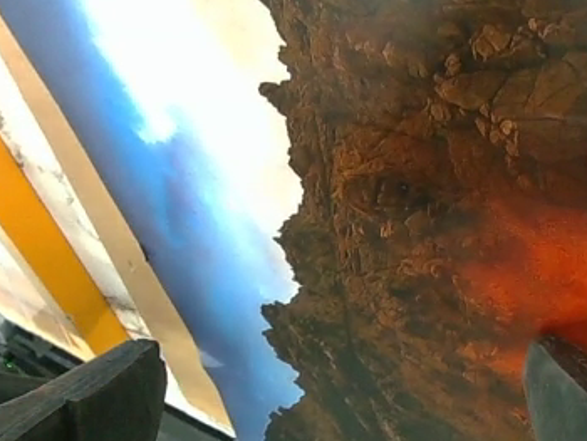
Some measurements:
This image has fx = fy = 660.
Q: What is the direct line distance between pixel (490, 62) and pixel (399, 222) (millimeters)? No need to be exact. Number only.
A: 49
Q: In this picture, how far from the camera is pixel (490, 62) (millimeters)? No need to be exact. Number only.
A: 108
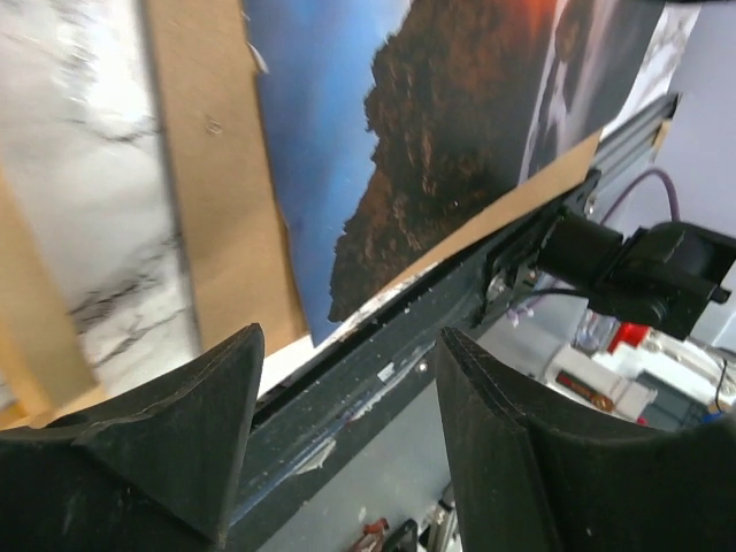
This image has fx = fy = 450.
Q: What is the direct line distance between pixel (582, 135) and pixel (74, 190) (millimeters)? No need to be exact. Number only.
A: 384
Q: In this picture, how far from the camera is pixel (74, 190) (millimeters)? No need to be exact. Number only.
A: 123
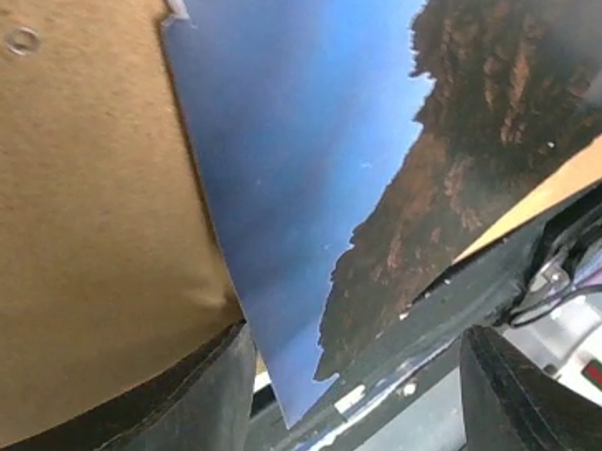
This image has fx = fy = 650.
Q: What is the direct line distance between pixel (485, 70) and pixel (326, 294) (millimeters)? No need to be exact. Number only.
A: 71
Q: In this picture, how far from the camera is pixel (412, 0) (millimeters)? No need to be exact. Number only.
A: 117
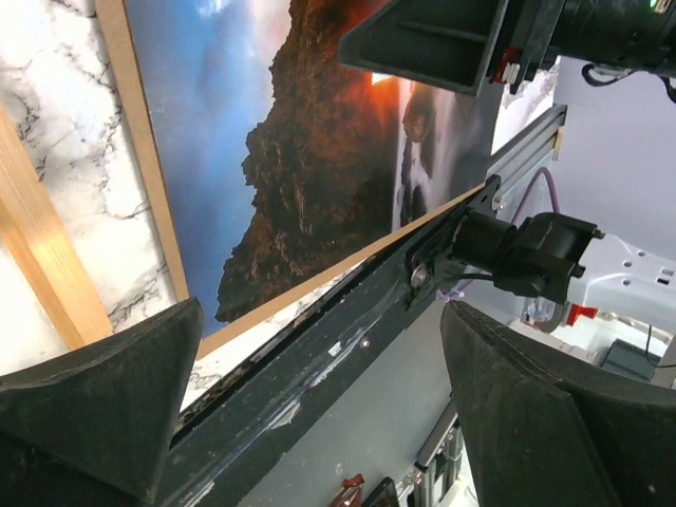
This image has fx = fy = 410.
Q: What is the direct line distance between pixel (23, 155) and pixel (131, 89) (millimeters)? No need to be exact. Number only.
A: 57
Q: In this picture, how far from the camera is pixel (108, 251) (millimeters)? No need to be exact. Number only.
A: 210
